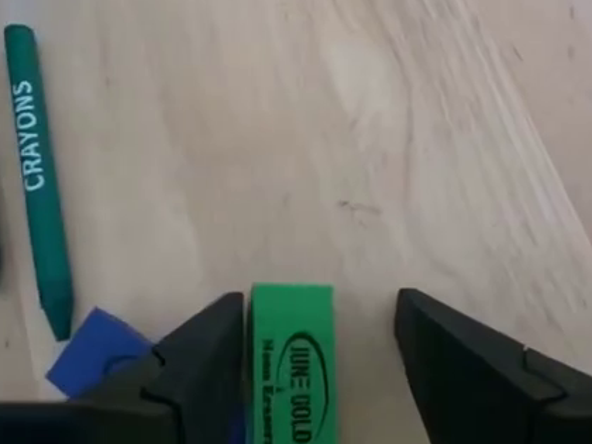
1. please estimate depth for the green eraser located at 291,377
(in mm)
About 95 millimeters
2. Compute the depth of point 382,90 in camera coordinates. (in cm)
About 11.7 centimeters
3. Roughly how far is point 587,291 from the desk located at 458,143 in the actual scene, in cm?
About 4.4 centimeters
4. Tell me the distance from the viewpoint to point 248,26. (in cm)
About 12.2 centimeters
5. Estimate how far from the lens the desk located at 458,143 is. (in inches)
About 4.5 inches
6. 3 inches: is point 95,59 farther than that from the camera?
Yes
